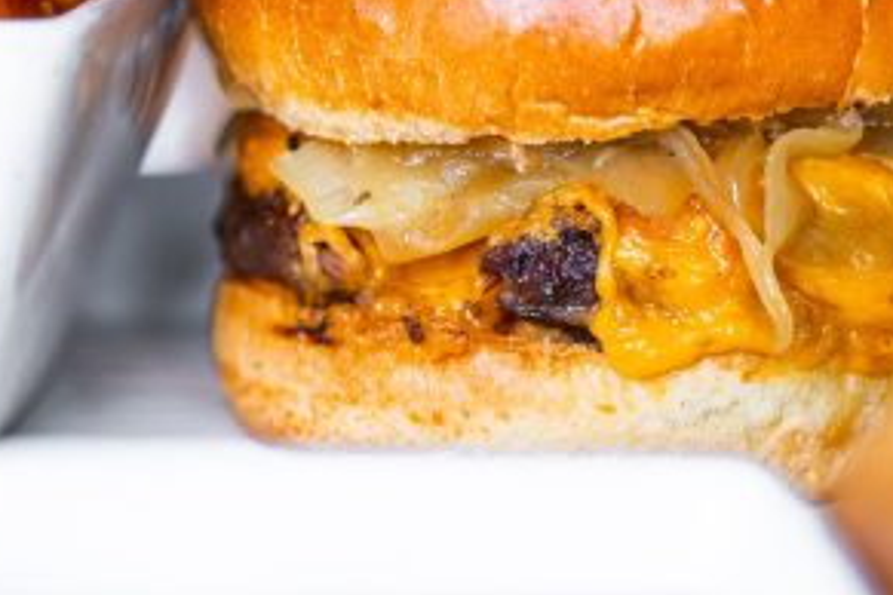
**Tell me the distance between the camera and the bottom bun near 520,391. (Unit: cm) Return JSON.**
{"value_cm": 42.5}

**depth of the cheeseburger near 612,136
(Unit: cm) Return JSON.**
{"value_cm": 42.0}

**Please tell me the depth of the surface at 541,78 as seen from the camera. (Unit: cm) Return JSON.**
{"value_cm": 41.4}

**What's the 3D distance the beef patty near 504,265 to the melted cheddar cheese near 691,265 (cm)? Return JSON.**
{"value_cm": 2.3}

**For this image, determine the depth of the beef patty near 504,265. (Unit: cm) Return JSON.**
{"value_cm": 42.4}

**Estimate depth: the surface at 406,136. (Unit: cm) Return JSON.**
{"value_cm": 42.4}

**How far from the camera would you say the melted cheddar cheese near 691,265 is (cm)? Return JSON.**
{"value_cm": 42.2}

**The surface at 612,50 or the surface at 194,118, which one's closer? Return JSON.**
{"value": "surface at 612,50"}

